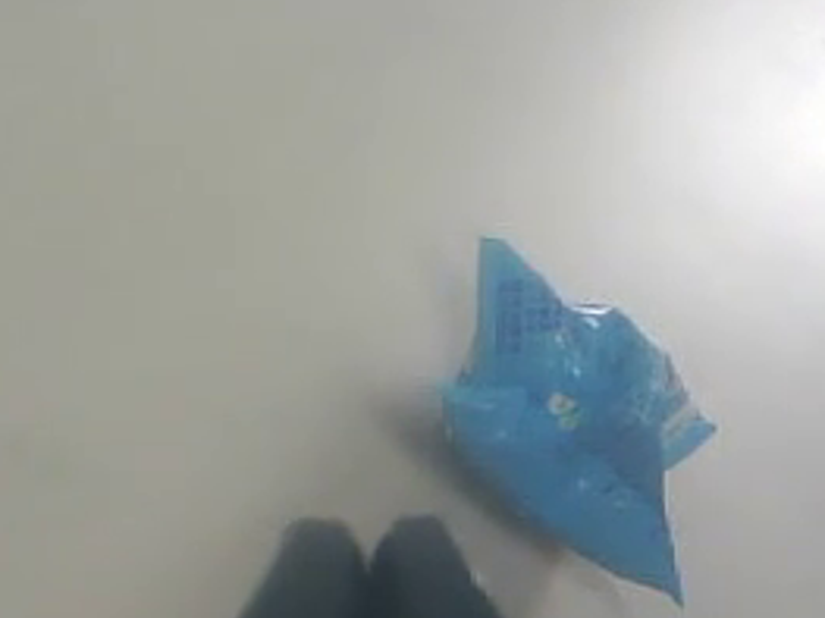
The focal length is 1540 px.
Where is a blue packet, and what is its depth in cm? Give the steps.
Position in the image: (569, 412)
Opposite edges: (525, 516), (636, 330)
Size in pixels = √((636 - 525)² + (516 - 330)²) = 217 px
Physical size ≈ 8.4 cm
Depth = focal length · physical size / size in pixels = 1540 · 8.4 / 217 = 59.6 cm
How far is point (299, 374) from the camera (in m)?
0.57
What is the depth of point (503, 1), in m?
0.77
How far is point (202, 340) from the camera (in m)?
0.56
